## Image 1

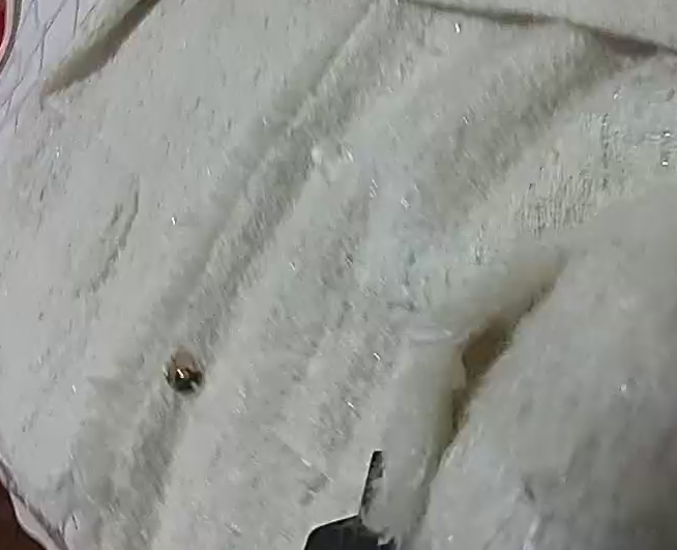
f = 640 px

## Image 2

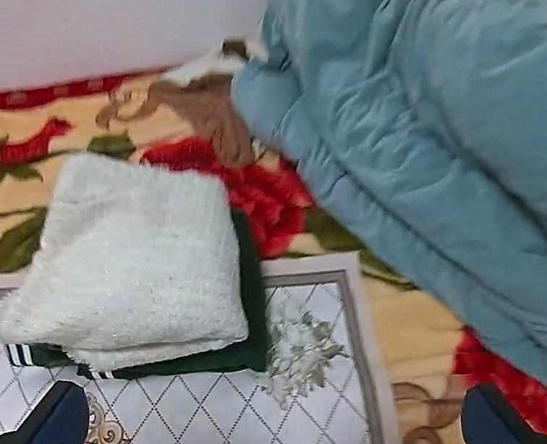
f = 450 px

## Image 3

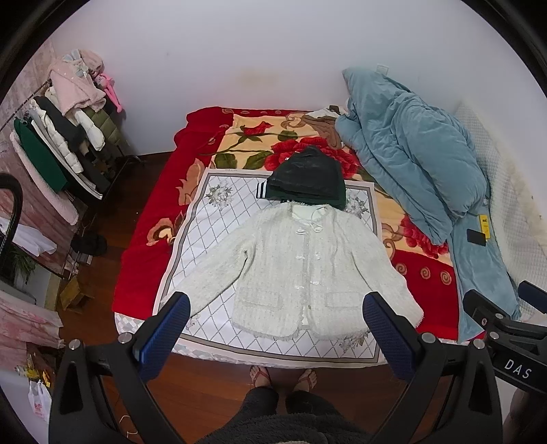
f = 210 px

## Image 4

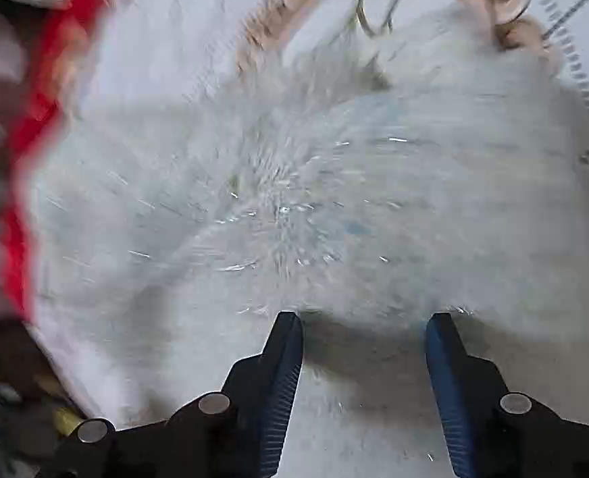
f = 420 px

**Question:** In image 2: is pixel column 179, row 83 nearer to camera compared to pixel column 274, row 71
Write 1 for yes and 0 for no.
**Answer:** 0

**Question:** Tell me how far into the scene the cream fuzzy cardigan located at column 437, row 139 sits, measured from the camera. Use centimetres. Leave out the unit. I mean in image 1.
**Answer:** 18.3

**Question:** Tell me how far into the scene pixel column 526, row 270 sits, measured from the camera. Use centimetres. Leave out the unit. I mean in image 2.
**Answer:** 53.3

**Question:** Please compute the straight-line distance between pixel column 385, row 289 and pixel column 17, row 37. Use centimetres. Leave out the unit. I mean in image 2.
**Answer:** 107.7

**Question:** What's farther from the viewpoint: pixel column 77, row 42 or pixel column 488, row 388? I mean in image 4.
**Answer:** pixel column 77, row 42

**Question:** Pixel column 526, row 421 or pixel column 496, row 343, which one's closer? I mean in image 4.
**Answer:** pixel column 526, row 421

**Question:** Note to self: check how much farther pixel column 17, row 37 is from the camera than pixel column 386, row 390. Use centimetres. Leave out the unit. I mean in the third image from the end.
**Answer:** 23.4

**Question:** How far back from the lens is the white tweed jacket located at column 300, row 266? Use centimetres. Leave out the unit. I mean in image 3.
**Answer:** 74.5

